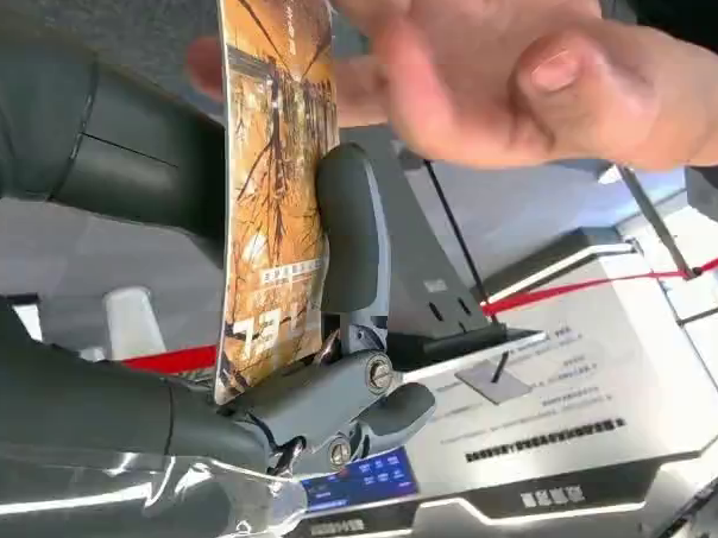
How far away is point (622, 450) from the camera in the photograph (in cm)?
544.7

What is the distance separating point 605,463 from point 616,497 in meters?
0.335

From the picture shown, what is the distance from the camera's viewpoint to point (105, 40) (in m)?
1.334

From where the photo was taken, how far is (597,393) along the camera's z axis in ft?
18.408

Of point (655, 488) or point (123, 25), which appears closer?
point (123, 25)

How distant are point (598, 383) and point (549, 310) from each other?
0.908 m

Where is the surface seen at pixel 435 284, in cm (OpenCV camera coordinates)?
(17.6, 3.6, 122.4)

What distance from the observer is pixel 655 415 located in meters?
5.242

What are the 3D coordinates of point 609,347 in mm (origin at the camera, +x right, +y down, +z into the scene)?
(2595, 820, 5533)

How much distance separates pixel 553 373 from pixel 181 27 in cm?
557.6

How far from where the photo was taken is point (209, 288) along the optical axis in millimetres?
3478

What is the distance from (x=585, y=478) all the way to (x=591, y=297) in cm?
195.7

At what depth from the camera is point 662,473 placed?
5185 mm

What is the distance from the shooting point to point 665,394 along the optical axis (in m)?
5.184

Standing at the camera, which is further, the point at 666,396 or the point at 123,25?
the point at 666,396

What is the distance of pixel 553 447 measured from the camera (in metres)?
5.924
